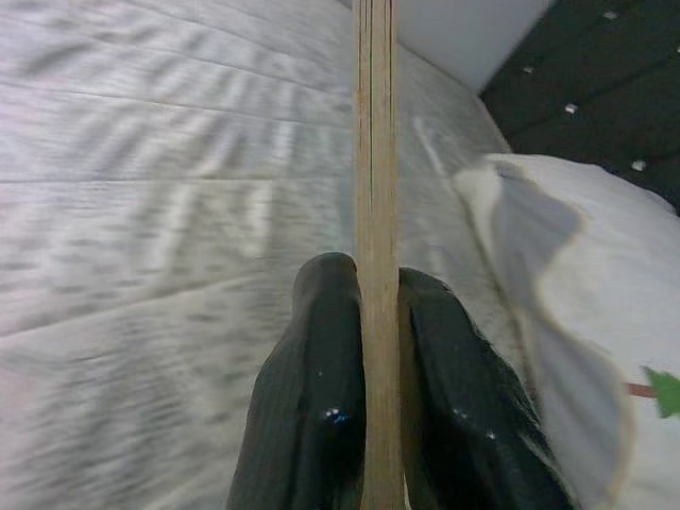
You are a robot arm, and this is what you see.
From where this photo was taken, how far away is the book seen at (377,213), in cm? 8.7
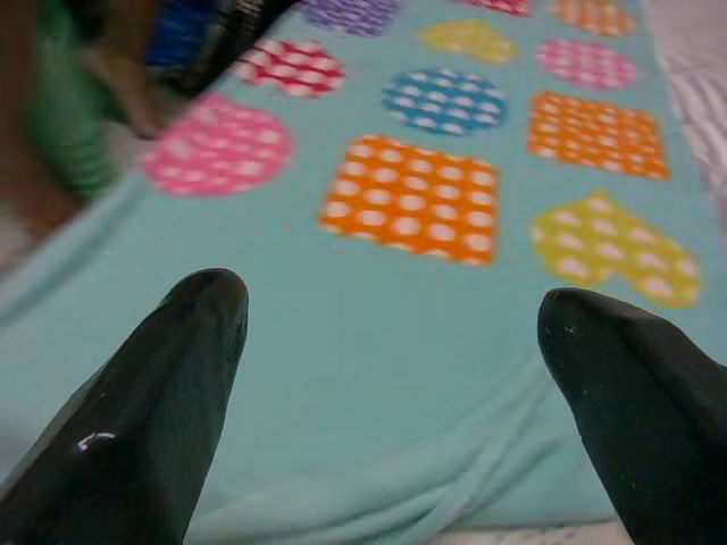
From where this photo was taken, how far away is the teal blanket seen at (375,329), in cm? 28.7
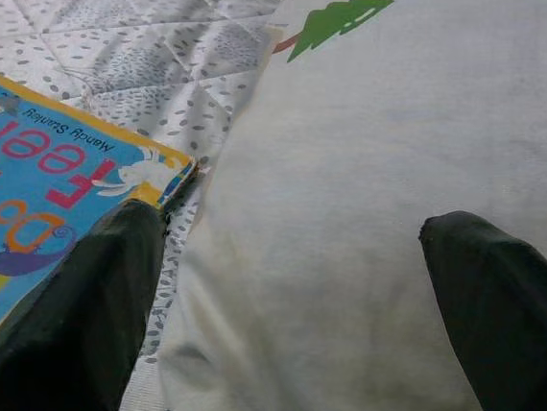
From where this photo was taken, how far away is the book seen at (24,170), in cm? 22.2
